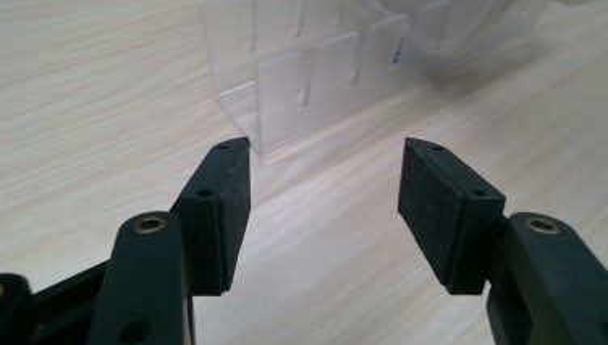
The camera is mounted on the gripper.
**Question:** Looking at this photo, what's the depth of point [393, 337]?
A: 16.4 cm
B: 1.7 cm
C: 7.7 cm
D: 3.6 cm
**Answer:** A: 16.4 cm

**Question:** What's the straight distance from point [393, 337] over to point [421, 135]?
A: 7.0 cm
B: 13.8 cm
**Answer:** B: 13.8 cm

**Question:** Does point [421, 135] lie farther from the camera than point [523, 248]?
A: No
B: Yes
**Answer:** B: Yes

